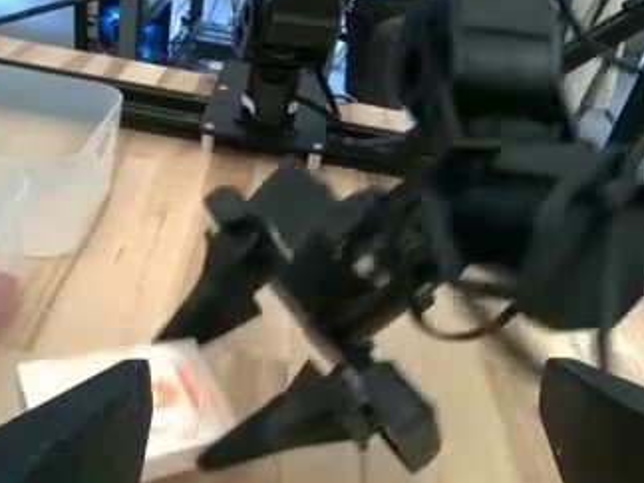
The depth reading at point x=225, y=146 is 0.654 m.
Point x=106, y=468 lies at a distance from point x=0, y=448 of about 0.017 m.
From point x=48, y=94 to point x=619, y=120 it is 0.532 m.
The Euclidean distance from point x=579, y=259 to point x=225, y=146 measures 0.461 m.
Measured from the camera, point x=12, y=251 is 0.398 m away.
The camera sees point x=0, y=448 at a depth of 0.070 m.
